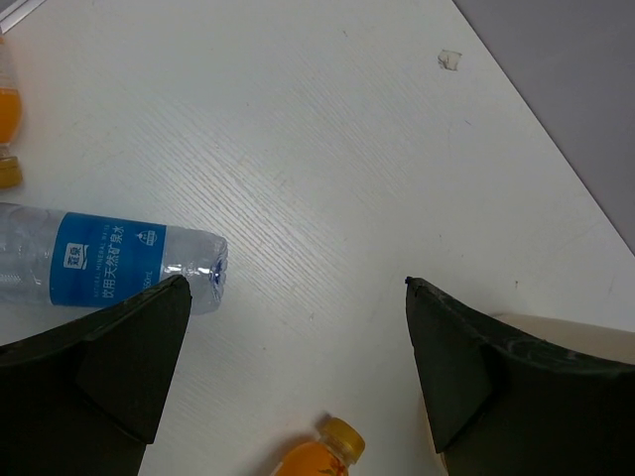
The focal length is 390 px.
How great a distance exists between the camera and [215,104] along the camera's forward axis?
0.328 meters

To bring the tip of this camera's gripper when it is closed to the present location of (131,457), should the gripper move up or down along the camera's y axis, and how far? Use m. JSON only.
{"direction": "down", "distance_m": 0.041}

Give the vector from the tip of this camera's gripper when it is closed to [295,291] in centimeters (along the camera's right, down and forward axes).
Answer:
(-0.8, 2.8, 20.7)

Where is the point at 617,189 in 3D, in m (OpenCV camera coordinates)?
(0.375, -0.063, 0.470)

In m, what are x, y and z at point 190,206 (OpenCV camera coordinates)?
(-0.098, -0.029, 0.322)

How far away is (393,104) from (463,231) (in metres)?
0.156

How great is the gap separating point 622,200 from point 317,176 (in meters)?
0.398

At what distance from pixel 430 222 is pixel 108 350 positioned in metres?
0.366

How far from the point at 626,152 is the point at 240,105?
0.418 m

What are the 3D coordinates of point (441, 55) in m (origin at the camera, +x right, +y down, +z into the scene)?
(0.139, -0.198, 0.411)

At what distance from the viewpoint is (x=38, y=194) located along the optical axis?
282 millimetres

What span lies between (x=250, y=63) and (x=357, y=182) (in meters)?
0.144

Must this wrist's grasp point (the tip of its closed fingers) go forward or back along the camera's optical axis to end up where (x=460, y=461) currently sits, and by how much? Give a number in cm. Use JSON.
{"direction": "back", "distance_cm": 5.5}

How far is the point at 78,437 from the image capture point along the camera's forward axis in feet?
0.261

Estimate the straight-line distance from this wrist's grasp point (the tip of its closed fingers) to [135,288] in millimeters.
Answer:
150

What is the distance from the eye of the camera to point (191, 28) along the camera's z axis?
1.048 feet

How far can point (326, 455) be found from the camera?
12.83 inches

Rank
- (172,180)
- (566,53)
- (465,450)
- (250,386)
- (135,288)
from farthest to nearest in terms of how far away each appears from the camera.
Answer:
(566,53), (250,386), (172,180), (135,288), (465,450)

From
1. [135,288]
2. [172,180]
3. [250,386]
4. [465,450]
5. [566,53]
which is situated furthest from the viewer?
[566,53]

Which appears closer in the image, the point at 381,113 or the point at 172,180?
the point at 172,180

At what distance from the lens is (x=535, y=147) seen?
46.2 cm

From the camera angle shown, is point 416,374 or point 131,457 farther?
point 416,374

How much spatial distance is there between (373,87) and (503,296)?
277mm

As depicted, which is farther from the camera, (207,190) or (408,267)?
(408,267)

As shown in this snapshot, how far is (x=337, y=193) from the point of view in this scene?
370 millimetres

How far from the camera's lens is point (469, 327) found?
0.093 meters

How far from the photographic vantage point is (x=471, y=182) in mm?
428
